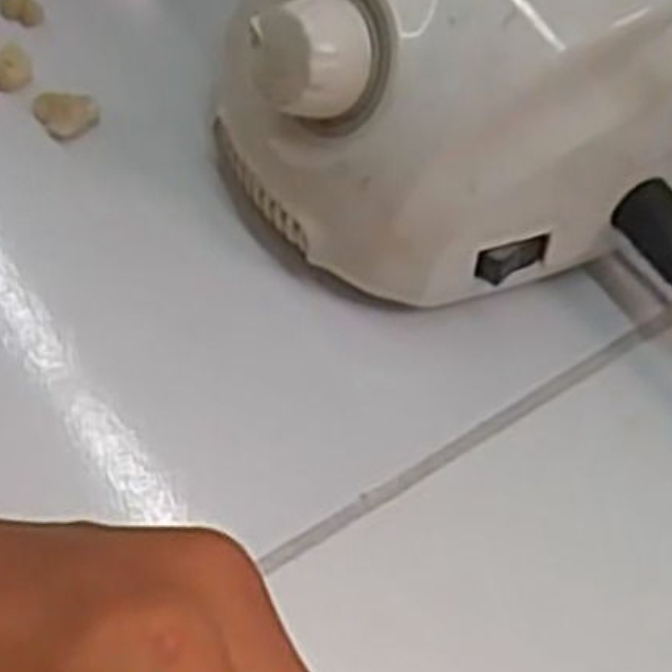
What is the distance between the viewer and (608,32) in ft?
0.889

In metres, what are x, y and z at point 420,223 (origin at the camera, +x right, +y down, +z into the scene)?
(0.019, -0.026, 0.285)

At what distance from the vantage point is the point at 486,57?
0.881 feet

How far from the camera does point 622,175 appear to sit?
29.4 centimetres

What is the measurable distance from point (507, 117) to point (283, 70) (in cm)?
5.1

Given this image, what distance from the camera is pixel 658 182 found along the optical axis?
0.986 feet

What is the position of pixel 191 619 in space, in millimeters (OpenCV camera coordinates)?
(-21, 41, 181)

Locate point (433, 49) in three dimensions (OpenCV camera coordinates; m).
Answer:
(0.022, -0.064, 0.270)

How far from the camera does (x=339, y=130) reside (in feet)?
0.953

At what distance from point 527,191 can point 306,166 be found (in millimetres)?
53

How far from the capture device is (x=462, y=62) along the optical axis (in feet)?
0.883

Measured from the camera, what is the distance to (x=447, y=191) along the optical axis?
28.0 centimetres

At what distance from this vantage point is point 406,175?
0.281m

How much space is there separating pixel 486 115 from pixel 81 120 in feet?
0.409

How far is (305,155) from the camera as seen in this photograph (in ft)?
0.966

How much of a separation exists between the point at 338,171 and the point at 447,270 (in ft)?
0.116
